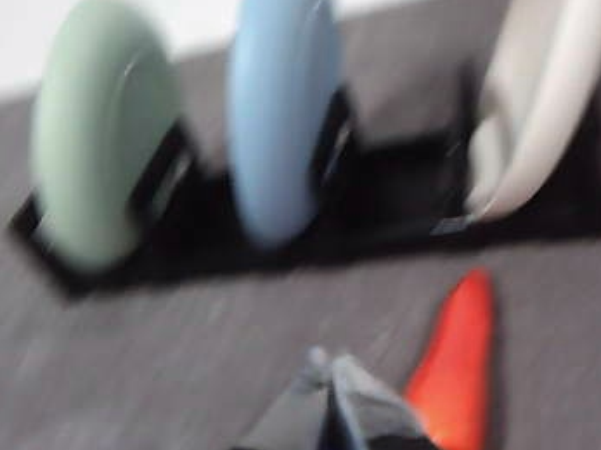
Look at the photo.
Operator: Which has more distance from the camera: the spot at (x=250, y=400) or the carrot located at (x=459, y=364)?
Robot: The spot at (x=250, y=400) is farther.
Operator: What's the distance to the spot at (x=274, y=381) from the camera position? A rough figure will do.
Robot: About 46 cm from the camera.
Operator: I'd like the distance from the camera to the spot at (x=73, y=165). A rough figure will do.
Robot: Its depth is about 46 cm.
